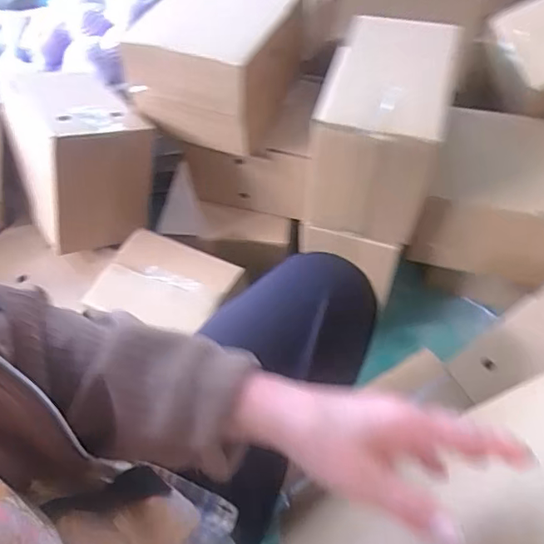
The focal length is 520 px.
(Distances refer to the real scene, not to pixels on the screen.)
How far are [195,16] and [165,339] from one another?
2.174ft

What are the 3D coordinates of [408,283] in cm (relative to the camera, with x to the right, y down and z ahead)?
(26.9, 2.4, 103.9)

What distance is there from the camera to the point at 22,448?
299mm

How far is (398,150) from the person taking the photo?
2.236ft

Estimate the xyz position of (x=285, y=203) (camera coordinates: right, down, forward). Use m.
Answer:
(0.023, -0.121, 0.934)

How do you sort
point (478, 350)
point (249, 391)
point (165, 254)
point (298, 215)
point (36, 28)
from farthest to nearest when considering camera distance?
1. point (36, 28)
2. point (298, 215)
3. point (165, 254)
4. point (478, 350)
5. point (249, 391)

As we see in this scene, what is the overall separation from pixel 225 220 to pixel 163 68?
0.312m

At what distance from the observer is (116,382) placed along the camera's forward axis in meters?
0.329

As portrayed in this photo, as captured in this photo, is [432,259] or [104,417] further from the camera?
[432,259]

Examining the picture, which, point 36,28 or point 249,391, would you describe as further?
point 36,28

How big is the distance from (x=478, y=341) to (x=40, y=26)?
3.784 ft

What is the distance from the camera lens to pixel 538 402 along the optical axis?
49.1 centimetres

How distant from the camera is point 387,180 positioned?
73.2 cm

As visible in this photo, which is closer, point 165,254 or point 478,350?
point 478,350

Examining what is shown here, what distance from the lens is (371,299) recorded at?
2.001ft

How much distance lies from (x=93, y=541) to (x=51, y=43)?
112.3 centimetres

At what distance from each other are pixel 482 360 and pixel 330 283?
294 millimetres

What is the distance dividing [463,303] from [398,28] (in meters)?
0.526

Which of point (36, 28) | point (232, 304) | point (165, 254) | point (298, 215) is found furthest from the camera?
point (36, 28)

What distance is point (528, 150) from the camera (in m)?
0.824

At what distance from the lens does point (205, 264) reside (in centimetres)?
81.6

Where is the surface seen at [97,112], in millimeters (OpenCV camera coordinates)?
(-275, -249, 817)

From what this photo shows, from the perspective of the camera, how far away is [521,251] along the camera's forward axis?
0.810 meters
